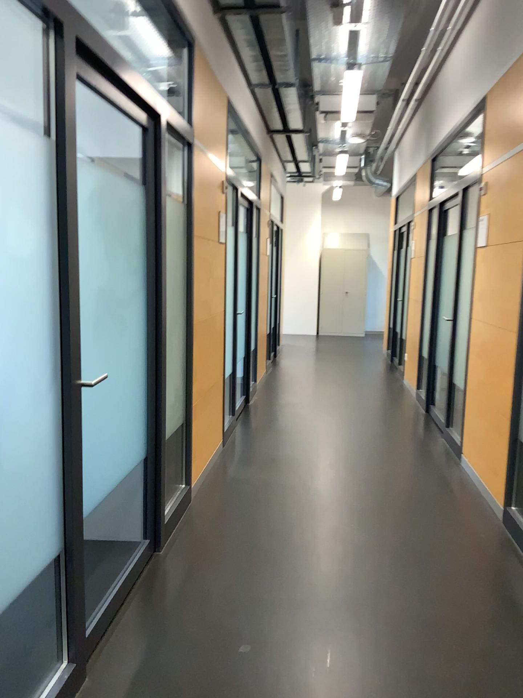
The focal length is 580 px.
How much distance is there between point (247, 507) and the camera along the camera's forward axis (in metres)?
3.41

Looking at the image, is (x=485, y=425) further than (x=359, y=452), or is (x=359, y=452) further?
(x=359, y=452)

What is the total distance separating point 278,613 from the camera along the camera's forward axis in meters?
2.35

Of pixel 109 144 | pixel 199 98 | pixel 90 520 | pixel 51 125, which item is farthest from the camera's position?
pixel 109 144

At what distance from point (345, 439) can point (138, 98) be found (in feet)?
10.7

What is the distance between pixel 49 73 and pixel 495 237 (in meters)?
2.93

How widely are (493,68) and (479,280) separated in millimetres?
1469

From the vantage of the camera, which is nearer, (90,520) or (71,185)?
(71,185)

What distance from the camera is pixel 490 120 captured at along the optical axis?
146 inches

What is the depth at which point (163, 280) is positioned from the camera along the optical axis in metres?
2.74

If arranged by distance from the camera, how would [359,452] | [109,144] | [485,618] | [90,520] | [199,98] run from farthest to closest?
[359,452] → [109,144] → [199,98] → [90,520] → [485,618]

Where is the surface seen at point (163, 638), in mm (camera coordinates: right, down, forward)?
(-372, 1092, 2184)

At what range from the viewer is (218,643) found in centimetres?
216

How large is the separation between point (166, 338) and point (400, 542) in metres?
1.59

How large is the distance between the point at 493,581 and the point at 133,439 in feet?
5.77

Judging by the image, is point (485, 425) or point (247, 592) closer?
point (247, 592)

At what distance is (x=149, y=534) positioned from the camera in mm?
2820

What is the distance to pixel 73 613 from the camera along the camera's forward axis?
1.89m

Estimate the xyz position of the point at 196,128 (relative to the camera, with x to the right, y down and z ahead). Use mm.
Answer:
(-378, -1242, 3305)

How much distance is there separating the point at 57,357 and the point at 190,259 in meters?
1.81

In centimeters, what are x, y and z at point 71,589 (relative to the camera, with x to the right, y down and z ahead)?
(-62, 78, 188)

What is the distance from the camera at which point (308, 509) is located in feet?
11.1

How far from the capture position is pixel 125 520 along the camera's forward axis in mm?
2906
